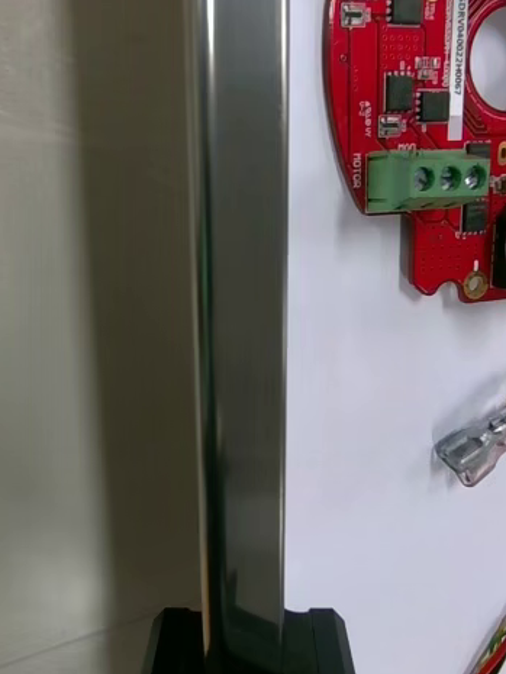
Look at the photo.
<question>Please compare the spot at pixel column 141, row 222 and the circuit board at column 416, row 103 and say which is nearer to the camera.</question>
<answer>the spot at pixel column 141, row 222</answer>
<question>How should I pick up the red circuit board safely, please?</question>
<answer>Gently, by its edges</answer>
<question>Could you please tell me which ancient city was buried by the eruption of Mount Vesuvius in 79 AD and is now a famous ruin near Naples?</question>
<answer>Pompeii</answer>
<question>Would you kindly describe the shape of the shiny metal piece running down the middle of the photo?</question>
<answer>It is a long, straight, narrow bar.</answer>
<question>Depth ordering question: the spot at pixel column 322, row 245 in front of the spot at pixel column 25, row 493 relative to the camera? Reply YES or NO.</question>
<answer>NO</answer>
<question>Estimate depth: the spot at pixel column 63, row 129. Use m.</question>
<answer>about 0.089 metres</answer>
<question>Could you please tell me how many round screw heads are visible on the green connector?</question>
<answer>There are three round screw heads visible on the green connector.</answer>
